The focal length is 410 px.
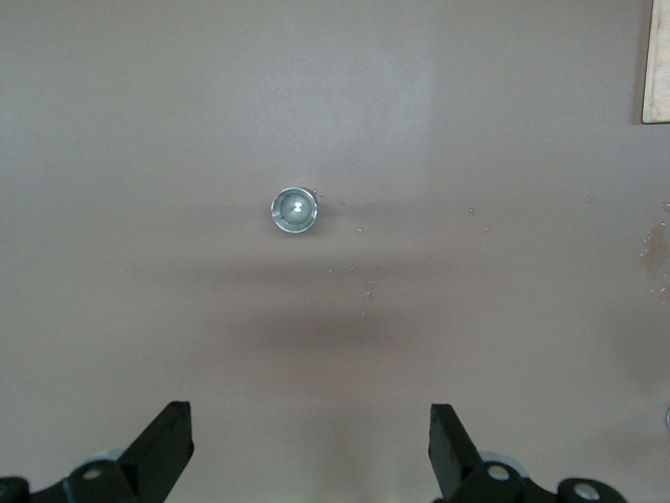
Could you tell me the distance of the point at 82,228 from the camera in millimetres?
544

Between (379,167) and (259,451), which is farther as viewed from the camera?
(259,451)

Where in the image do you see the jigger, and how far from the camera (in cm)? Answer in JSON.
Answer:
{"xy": [294, 210], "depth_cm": 54.1}

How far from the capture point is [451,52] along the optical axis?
0.507 m

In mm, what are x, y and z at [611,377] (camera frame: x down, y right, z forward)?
(184, 415, 611)

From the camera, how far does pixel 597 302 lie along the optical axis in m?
0.584

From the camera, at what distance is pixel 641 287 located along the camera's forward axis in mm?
580

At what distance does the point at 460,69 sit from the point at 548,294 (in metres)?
0.334

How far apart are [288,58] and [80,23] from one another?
255 millimetres

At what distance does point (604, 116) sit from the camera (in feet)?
1.732

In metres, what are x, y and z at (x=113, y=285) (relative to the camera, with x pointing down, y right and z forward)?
(0.041, -0.314, 0.561)

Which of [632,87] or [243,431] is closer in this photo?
[632,87]

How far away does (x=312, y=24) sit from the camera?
497mm

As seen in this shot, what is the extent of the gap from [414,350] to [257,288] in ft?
0.800

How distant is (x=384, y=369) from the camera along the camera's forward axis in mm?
598

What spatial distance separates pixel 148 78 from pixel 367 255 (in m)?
0.361

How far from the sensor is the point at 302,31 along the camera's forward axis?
0.498 m

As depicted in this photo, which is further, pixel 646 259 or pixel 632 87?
pixel 646 259
